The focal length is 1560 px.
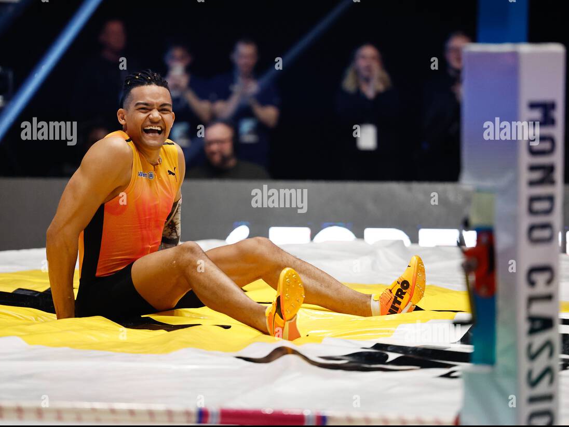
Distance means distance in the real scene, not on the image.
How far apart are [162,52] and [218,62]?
1.50ft

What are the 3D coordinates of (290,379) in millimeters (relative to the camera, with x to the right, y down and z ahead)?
(14, 386, 3634)

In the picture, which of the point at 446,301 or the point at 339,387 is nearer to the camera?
the point at 339,387

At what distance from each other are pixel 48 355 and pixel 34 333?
45 cm

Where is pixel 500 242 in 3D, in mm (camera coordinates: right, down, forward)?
(346, 47, 2507)

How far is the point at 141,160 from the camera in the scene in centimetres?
519

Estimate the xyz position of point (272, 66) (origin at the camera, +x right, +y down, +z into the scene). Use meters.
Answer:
(-0.09, -1.17, 12.44)

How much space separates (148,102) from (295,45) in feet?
25.0

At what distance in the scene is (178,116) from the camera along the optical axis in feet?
37.9

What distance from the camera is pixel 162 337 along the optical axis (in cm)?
452

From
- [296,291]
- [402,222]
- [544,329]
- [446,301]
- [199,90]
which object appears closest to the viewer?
[544,329]

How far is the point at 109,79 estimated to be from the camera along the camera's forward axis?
10361 mm

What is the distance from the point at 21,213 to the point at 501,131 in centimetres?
751

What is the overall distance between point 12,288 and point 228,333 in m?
1.84

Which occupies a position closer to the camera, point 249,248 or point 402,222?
point 249,248

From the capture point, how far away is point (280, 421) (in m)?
3.13

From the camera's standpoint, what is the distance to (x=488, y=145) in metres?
2.50

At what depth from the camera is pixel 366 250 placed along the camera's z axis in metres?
8.20

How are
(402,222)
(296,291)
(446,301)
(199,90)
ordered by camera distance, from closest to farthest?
1. (296,291)
2. (446,301)
3. (402,222)
4. (199,90)

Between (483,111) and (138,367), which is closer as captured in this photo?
(483,111)

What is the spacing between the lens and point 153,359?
13.2ft

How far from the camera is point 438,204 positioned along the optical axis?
9644 millimetres

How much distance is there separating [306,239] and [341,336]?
16.4ft
